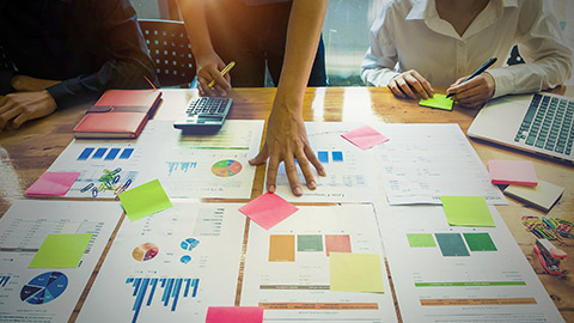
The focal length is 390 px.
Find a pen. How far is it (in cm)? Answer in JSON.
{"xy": [477, 72], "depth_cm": 85.7}
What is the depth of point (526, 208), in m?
0.60
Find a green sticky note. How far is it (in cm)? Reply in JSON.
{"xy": [61, 251], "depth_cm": 54.6}
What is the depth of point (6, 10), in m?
0.93
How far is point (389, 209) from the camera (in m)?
0.60
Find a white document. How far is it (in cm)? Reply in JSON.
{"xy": [431, 165], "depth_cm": 68.5}
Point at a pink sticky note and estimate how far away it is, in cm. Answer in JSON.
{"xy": [268, 209], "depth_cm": 60.5}
